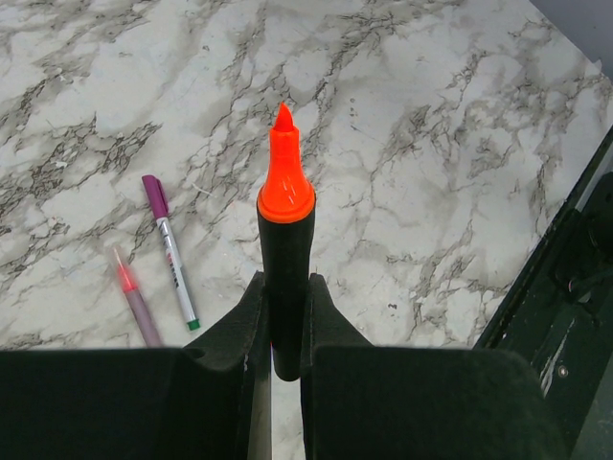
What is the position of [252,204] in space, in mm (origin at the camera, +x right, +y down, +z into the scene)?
(-55, -29, 361)

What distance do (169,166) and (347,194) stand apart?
0.18 meters

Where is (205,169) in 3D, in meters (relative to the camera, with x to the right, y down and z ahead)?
(-0.099, -0.062, 0.358)

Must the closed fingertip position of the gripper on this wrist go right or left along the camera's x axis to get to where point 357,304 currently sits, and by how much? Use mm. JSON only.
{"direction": "right", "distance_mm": 53}

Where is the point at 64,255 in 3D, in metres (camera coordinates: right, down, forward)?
(-0.202, 0.017, 0.306)

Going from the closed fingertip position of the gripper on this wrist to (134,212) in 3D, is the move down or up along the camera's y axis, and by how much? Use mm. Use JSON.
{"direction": "up", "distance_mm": 39}

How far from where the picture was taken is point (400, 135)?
0.43 m

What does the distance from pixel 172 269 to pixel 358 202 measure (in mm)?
193

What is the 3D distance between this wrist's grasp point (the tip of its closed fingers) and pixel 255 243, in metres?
0.21

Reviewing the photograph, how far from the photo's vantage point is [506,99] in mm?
494

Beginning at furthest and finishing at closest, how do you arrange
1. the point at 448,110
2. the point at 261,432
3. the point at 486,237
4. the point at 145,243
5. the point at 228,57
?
the point at 448,110
the point at 486,237
the point at 228,57
the point at 145,243
the point at 261,432

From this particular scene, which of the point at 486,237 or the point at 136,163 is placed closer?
the point at 136,163

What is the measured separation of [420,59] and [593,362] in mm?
408

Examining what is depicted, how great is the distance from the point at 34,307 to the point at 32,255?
4.2 cm

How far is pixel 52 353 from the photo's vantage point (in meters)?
0.03

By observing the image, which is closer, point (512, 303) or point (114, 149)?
point (114, 149)

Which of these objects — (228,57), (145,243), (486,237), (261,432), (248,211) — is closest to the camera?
(261,432)

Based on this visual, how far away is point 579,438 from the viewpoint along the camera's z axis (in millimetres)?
386

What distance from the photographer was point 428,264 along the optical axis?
395 mm

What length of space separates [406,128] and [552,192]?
8.24 inches

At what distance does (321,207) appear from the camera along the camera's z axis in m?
0.38

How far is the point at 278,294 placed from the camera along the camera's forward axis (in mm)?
116

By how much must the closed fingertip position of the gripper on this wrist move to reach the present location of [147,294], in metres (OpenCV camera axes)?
(-0.130, 0.032, 0.166)

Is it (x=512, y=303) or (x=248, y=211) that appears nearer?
(x=248, y=211)

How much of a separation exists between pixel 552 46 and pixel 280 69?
427 millimetres

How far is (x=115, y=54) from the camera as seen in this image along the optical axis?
0.36 metres

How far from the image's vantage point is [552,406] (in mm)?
387
